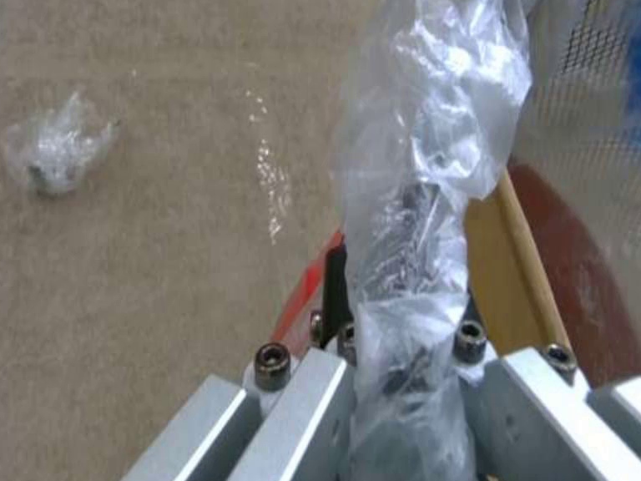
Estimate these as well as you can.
Q1. Find the depth of the spot at 116,397.
a. 16.1 in
b. 10.4 in
c. 6.7 in
d. 24.9 in
A1. a. 16.1 in

Q2. Check which of the spot at 41,122 and the spot at 292,196 is farther from the camera.
a. the spot at 292,196
b. the spot at 41,122
A2. a. the spot at 292,196

Q3. Could you estimate how far the spot at 158,227 is from the camera?
a. 18.7 in
b. 8.7 in
A3. a. 18.7 in

Q4. In terms of distance from the camera, by what margin does the spot at 123,14 exceed the spot at 87,193?
a. 1.8 in
b. 3.8 in
A4. b. 3.8 in

